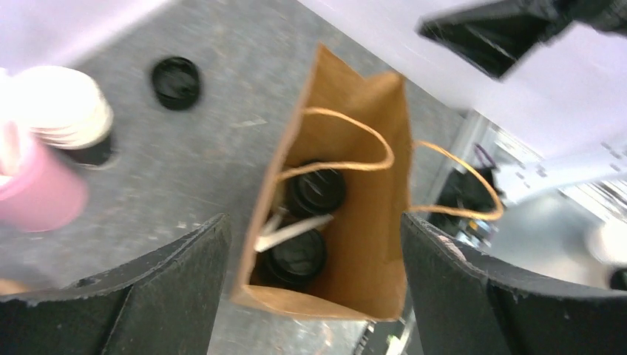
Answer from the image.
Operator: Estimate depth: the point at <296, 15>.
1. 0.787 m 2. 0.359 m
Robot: 1
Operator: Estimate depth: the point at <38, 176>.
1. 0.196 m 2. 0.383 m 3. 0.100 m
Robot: 2
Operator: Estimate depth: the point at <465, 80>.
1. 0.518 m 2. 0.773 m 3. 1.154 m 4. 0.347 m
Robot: 2
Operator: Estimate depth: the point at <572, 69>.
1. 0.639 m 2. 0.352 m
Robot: 1
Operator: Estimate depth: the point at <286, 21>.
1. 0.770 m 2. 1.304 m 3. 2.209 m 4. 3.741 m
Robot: 1
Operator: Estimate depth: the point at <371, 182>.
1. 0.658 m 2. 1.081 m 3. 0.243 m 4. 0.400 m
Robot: 4
